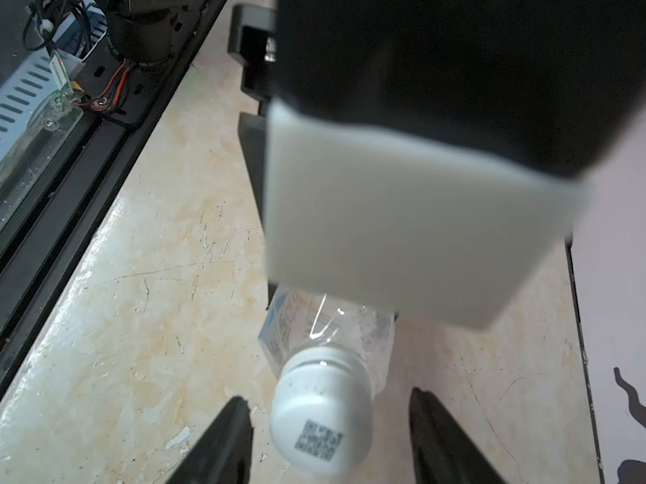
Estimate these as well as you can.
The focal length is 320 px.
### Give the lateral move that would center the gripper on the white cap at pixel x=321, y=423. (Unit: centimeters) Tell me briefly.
0.3 cm to the left, approximately.

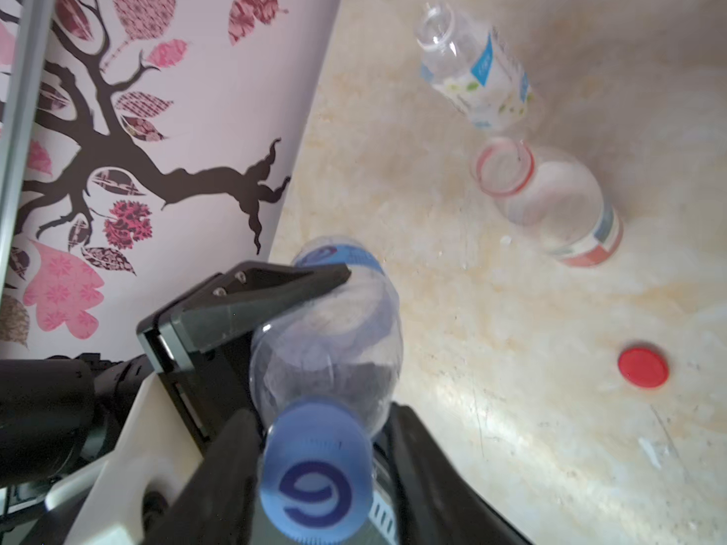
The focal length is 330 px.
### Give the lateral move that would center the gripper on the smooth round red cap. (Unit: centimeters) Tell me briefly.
27.5 cm to the right, approximately.

